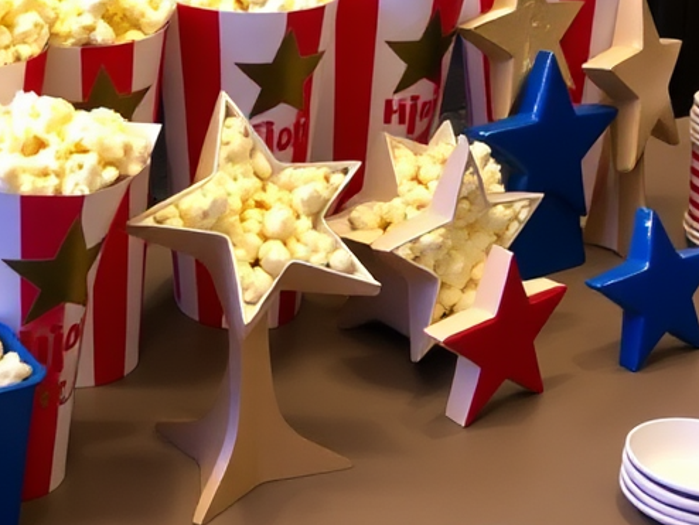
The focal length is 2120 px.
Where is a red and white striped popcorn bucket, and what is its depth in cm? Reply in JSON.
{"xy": [122, 254], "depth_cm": 112.5}
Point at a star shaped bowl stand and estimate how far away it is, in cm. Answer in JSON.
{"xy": [248, 377], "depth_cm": 103.2}
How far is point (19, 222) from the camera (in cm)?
98.5
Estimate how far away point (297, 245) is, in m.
1.064
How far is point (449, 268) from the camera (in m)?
1.153
